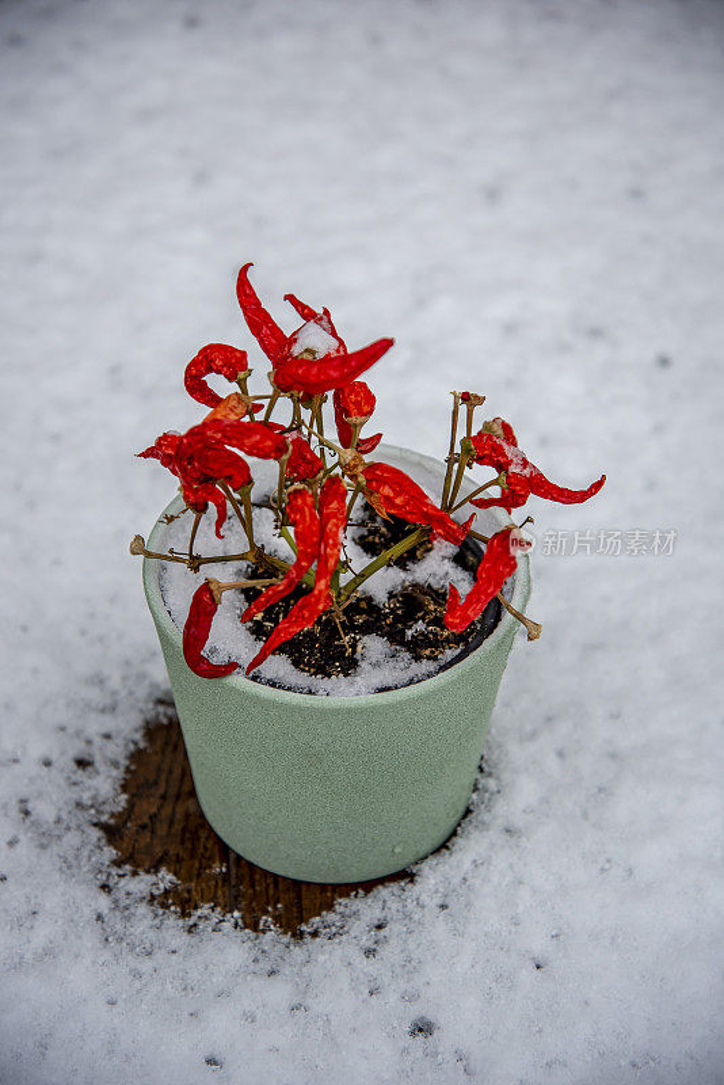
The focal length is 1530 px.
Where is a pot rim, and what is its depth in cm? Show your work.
Location: (364, 697)
Opposite edges: (157, 624), (524, 610)
Apparent size = sqrt((524 - 157)^2 + (624 - 610)^2) = 367 px
Actual size ≈ 14.6 cm
Distance from the camera = focal length * actual size / apparent size = 1530 * 14.6 / 367 = 60.9 cm
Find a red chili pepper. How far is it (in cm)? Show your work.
Location: (322, 575)
Opposite edges: (250, 673), (343, 483)
Apparent size = sqrt((343 - 250)^2 + (673 - 483)^2) = 212 px
Actual size ≈ 7.5 cm
Distance from the camera = focal length * actual size / apparent size = 1530 * 7.5 / 212 = 54.1 cm
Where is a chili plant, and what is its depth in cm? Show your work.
Location: (326, 480)
Opposite edges: (159, 440), (590, 497)
Apparent size = sqrt((590 - 159)^2 + (497 - 440)^2) = 435 px
Actual size ≈ 16.1 cm
Distance from the camera = focal length * actual size / apparent size = 1530 * 16.1 / 435 = 56.6 cm
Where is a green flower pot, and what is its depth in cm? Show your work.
Location: (335, 747)
Opposite edges: (197, 784), (494, 703)
Apparent size = sqrt((494 - 197)^2 + (784 - 703)^2) = 308 px
Actual size ≈ 12.7 cm
Distance from the camera = focal length * actual size / apparent size = 1530 * 12.7 / 308 = 63.1 cm
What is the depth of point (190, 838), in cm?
72.0
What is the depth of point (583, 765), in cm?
75.6
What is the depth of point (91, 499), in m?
0.867
